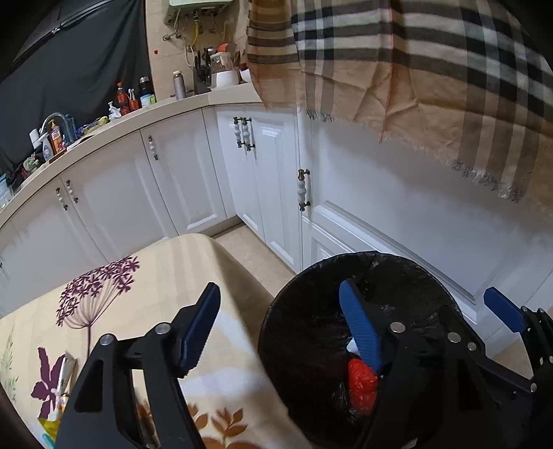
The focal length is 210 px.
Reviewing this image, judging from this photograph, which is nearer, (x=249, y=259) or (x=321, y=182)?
(x=321, y=182)

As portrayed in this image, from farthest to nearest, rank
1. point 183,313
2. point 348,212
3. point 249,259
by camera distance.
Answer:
point 249,259 > point 348,212 > point 183,313

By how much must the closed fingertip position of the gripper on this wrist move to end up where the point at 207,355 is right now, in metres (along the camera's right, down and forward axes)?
(-0.055, 0.061, 0.007)

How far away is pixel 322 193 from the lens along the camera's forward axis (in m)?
0.50

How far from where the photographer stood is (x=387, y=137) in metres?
0.23

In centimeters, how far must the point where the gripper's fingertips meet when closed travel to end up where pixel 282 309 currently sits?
14.7

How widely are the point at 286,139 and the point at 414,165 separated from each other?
0.34 m

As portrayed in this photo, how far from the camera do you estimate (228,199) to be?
1.14 m

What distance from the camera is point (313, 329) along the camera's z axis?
0.965 feet

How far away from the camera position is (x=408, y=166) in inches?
11.06

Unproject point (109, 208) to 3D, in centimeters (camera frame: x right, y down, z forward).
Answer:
(-78.3, -10.8, 74.1)

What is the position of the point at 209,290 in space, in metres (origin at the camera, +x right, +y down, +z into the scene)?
(-0.035, 0.030, 0.101)

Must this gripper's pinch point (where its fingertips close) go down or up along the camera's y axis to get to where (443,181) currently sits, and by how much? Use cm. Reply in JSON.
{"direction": "up", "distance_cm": 10.9}

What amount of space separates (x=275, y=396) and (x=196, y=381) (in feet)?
0.20

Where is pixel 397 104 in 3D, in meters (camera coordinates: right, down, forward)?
(0.144, -0.154, 0.194)

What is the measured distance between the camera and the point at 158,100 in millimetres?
1026

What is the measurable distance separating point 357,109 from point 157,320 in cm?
34.8

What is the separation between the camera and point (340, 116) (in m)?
0.28

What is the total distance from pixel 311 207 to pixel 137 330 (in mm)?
490

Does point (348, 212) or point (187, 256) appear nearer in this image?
point (187, 256)

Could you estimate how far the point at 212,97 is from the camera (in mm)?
717

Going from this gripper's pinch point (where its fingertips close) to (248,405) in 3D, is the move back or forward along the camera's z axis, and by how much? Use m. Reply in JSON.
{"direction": "back", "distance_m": 0.024}

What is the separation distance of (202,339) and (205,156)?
1.00 m

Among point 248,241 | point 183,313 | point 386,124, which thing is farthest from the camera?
point 248,241

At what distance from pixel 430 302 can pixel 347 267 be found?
0.474 feet

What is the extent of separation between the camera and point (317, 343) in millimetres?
283
